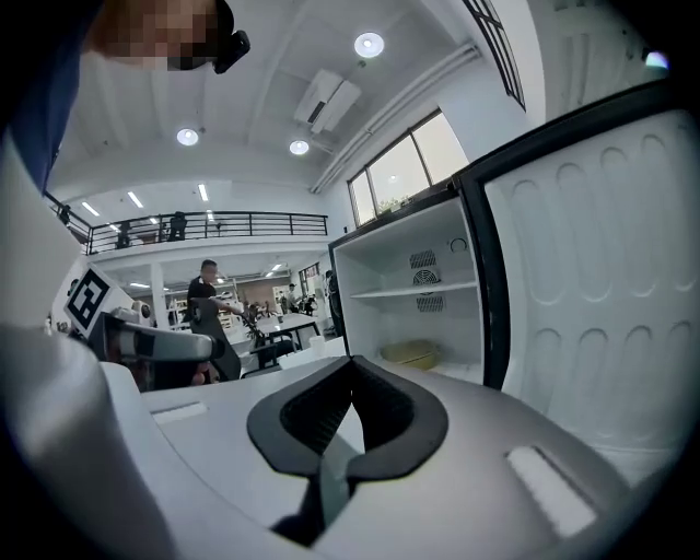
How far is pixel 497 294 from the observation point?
171 millimetres

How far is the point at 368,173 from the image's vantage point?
170.00 inches

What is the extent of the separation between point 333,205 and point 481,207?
18.777 feet

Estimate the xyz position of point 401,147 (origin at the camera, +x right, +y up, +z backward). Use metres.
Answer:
(1.203, 3.226, -3.342)

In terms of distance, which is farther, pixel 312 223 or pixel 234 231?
pixel 312 223

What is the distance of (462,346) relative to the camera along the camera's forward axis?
42.7 centimetres

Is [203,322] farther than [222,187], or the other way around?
[222,187]

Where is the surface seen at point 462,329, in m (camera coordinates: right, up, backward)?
(0.325, -0.153, -0.430)

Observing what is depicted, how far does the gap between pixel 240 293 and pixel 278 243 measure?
7.110 feet

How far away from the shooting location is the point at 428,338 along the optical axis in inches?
20.13

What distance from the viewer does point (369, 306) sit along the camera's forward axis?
0.570 meters

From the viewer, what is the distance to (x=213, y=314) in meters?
0.986

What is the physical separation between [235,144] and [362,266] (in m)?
5.738

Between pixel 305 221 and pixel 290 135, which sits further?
pixel 305 221

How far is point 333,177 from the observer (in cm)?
487.6

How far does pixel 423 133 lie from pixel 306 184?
148.20 inches

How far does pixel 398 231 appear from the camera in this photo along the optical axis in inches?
15.00
